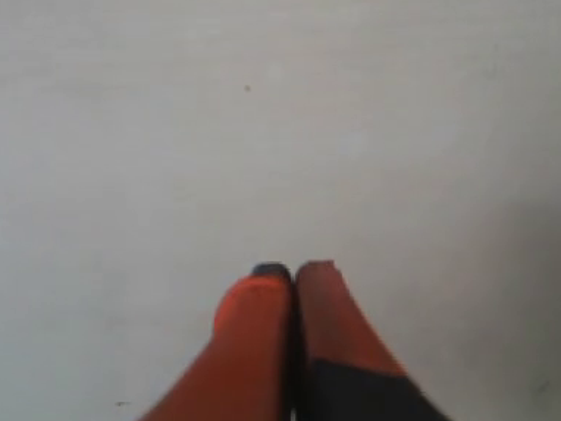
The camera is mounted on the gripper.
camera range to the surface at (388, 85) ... 0.232 m
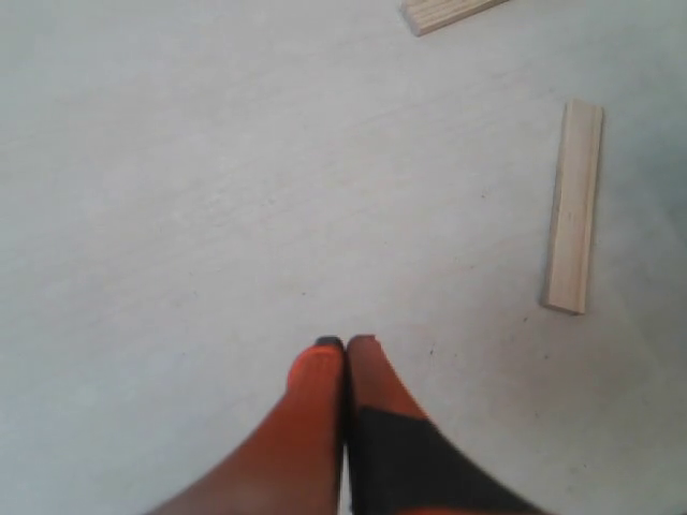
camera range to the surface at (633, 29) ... 0.290 m
